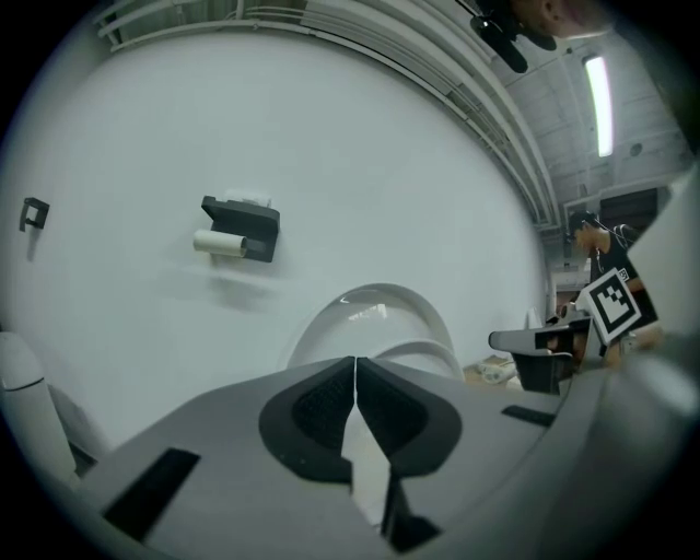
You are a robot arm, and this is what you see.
The camera's distance to the spot at pixel (338, 150) comes out to 466 mm.
The camera is separated from the spot at pixel (230, 211) by 275 mm.
The spot at pixel (438, 278) has a depth from the camera of 604 mm.
Along the camera's viewing axis, the spot at pixel (480, 160) is 1024 mm out.
From the viewpoint of this photo, the spot at pixel (211, 325) is 307 mm away.
